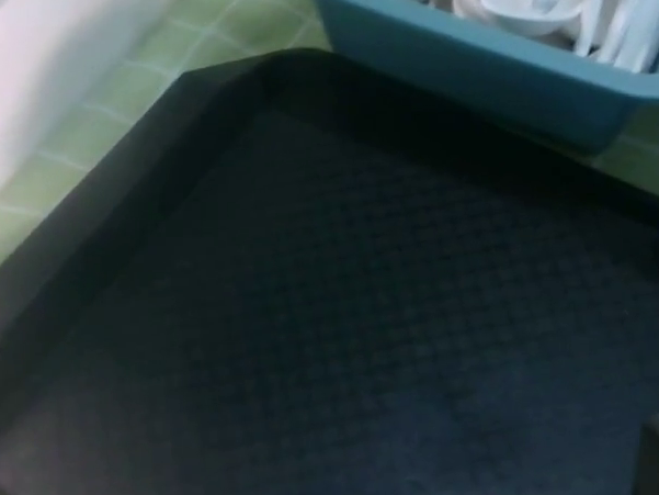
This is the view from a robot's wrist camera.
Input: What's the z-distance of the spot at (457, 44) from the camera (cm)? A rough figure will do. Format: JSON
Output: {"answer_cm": 47}
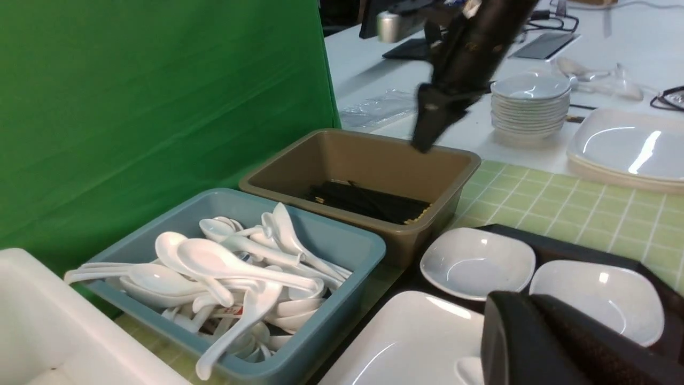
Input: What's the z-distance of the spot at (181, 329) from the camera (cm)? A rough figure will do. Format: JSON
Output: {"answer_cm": 47}
